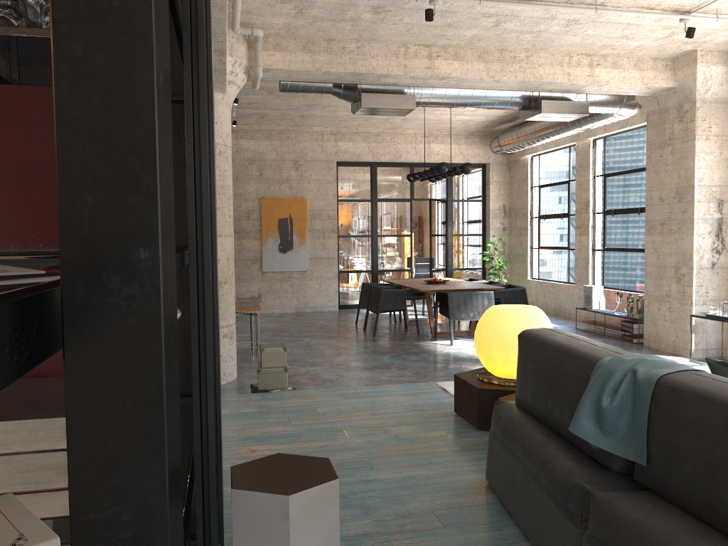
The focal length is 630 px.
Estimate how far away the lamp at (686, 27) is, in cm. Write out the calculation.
Edge pixels: (684, 16), (692, 38)
Physical size ≈ 22.9 cm
Size in the image = √((692 − 684)² + (38 − 16)²) = 23 px
Depth = focal length × physical size ÷ size in the image = 630 × 22.9 ÷ 23 = 627.3 cm
